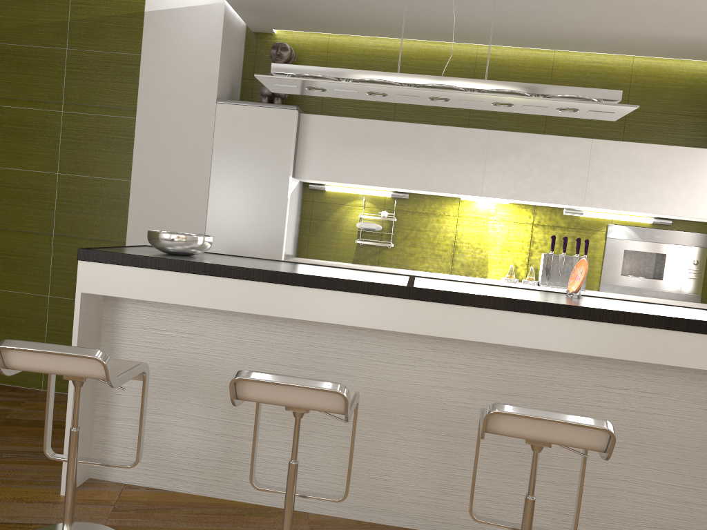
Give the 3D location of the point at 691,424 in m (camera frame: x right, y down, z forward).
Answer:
(1.47, 0.69, 2.66)

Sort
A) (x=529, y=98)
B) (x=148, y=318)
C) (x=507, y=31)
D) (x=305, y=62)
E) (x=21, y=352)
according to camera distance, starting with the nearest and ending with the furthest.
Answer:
(x=21, y=352), (x=529, y=98), (x=148, y=318), (x=507, y=31), (x=305, y=62)

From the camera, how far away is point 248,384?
203 cm

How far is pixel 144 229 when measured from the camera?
13.4 feet

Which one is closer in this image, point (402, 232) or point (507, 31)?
point (507, 31)

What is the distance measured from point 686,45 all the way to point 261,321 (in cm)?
307

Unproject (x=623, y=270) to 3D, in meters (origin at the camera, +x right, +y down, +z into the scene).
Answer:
(1.85, 0.04, 4.19)

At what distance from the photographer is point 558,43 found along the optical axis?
155 inches

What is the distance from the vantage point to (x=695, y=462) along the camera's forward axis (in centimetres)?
267

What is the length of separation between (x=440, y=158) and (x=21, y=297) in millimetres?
2999

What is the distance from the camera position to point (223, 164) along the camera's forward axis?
4.01m

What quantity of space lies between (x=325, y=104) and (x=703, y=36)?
239cm

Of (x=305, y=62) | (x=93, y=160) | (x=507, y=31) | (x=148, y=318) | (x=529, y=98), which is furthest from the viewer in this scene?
(x=305, y=62)

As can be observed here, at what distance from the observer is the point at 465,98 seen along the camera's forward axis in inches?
109

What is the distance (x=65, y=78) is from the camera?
4091 millimetres

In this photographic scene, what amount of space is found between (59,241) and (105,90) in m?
1.07

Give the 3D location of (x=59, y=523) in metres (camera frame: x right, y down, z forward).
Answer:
(-1.22, 1.07, 2.53)

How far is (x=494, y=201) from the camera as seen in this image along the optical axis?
14.0 ft

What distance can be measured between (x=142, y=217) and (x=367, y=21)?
6.41 ft

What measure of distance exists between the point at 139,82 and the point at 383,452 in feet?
9.36

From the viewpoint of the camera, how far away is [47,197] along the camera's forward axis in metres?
4.15

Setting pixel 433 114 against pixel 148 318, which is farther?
pixel 433 114

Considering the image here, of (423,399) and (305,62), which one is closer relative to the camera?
(423,399)
